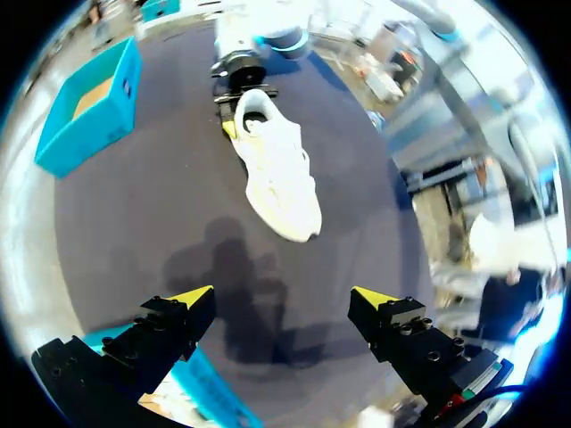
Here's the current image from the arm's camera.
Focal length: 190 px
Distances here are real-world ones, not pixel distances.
### The spot at pixel (396, 244) is how far from the spot at pixel (370, 74)? Answer in a sentence.
The distance from the spot at pixel (370, 74) to the spot at pixel (396, 244) is 225.3 cm.

### Find the depth of the spot at pixel (139, 250). Answer in a sentence.
As far as I can tell, the spot at pixel (139, 250) is 28.0 cm from the camera.

### Note to self: check how much farther the spot at pixel (370, 74) is from the camera than the spot at pixel (420, 152). Answer in a sentence.
The camera's distance to the spot at pixel (370, 74) is greater than its distance to the spot at pixel (420, 152) by 94.2 cm.

### How far does the camera sit from the spot at pixel (396, 244)? Answer in a sentence.
The spot at pixel (396, 244) has a depth from the camera of 43.0 cm.

### Would you say the spot at pixel (242, 182) sits under 20 cm away from the camera? Write 1 for yes and 0 for no.
0

### Q: distance between the spot at pixel (412, 208) and the spot at pixel (191, 319)? Answer in a sentence.
As the crow flies, the spot at pixel (412, 208) to the spot at pixel (191, 319) is 59.2 cm.

